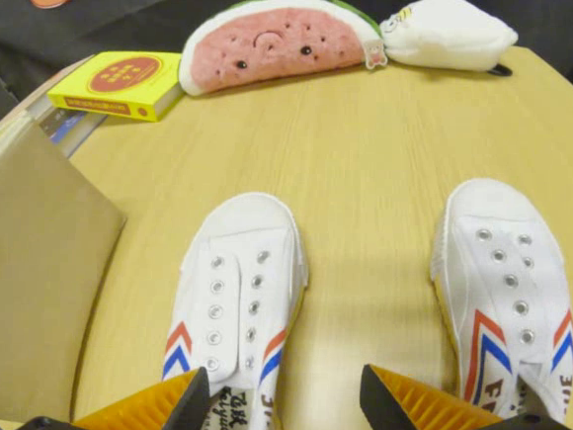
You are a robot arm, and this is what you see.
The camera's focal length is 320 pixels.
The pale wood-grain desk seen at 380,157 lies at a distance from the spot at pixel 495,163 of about 4.5 inches.
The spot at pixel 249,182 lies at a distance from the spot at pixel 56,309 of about 8.8 inches.
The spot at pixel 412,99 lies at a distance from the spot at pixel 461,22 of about 6.2 inches.
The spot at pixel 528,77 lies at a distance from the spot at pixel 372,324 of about 20.1 inches.
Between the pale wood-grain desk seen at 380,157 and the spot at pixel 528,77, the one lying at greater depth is the spot at pixel 528,77.
